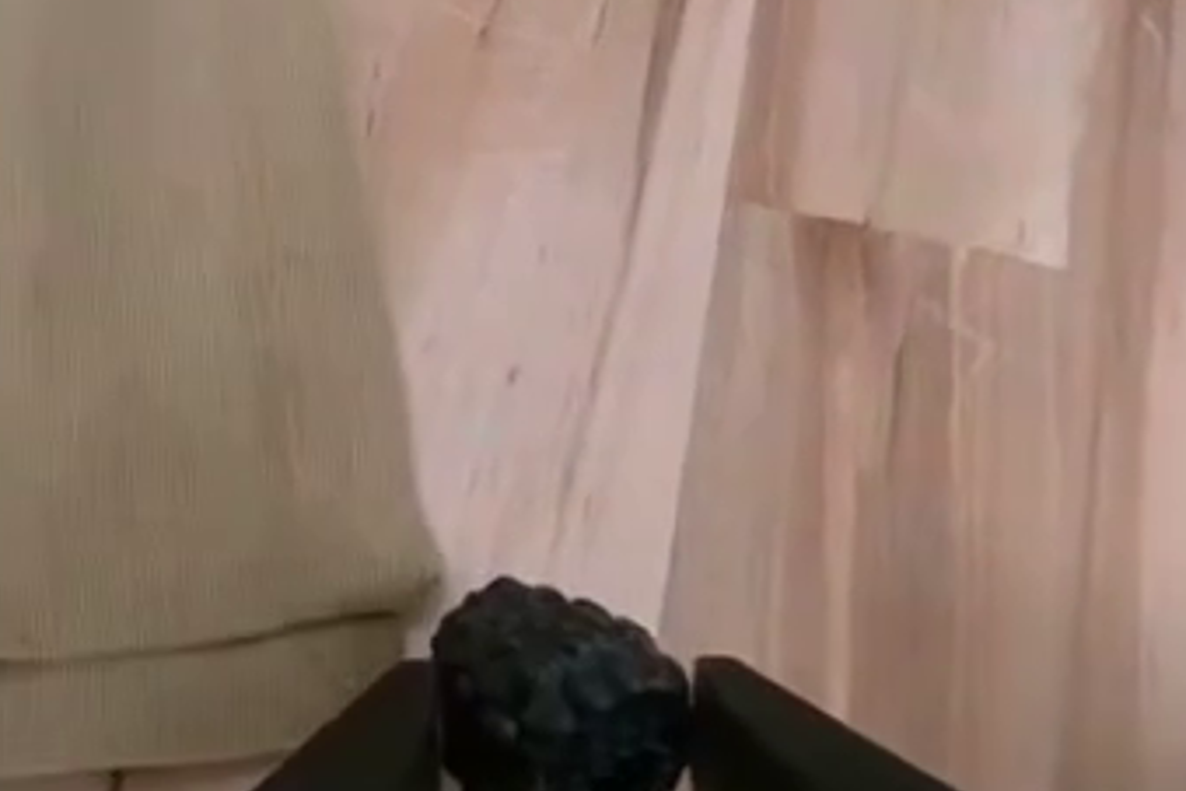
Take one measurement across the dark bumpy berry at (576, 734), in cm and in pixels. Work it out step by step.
Physical size ≈ 2.4 cm
Edge pixels: (436, 664), (674, 783)
Size in the image = sqrt((674 - 436)^2 + (783 - 664)^2) = 266 px
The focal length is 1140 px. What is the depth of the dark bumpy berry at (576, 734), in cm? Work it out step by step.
Depth = focal length * physical size / size in the image = 1140 * 2.4 / 266 = 10.3 cm
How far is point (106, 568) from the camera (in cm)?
11.5
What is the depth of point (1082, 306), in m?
0.140
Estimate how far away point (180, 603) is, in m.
0.114
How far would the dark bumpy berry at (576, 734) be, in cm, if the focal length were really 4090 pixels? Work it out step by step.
Depth = focal length * physical size / size in the image = 4090 * 2.4 / 266 = 36.9 cm
